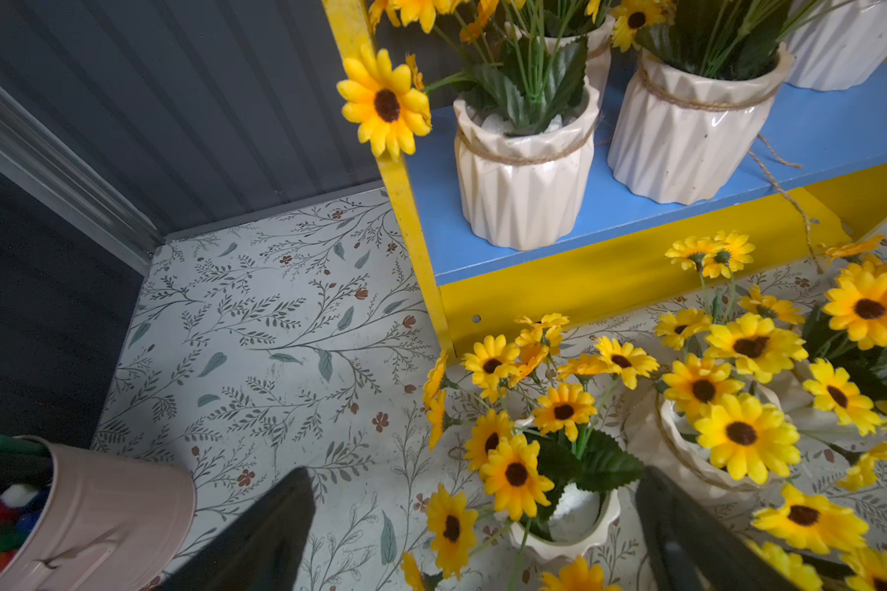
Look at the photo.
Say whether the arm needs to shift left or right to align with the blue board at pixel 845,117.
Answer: right
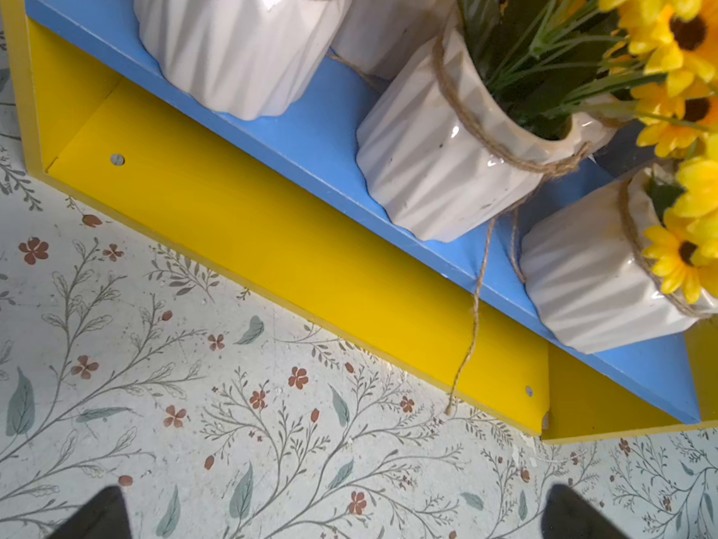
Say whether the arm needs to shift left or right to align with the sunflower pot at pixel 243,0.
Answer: left
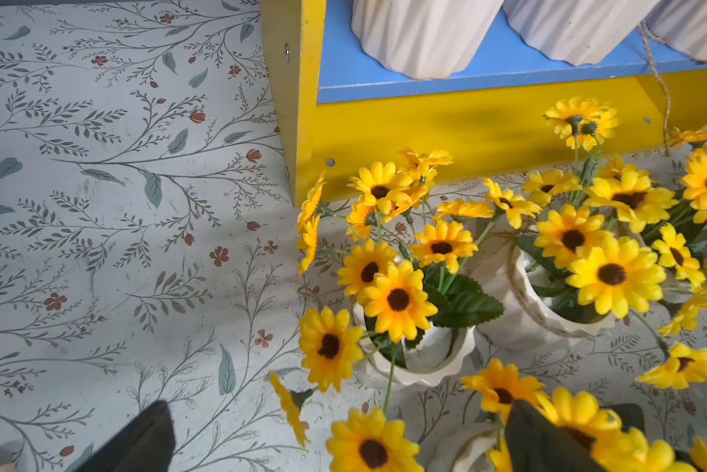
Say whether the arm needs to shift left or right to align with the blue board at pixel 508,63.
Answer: right
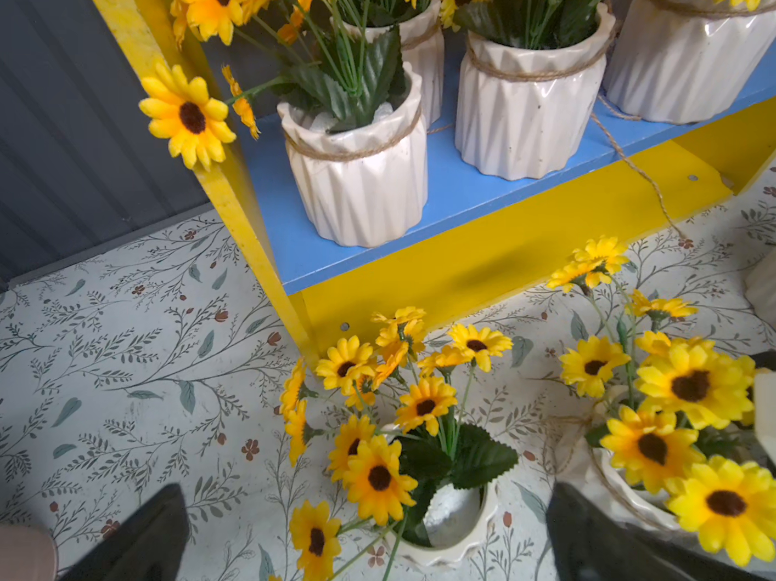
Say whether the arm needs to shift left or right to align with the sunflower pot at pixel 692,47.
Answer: right
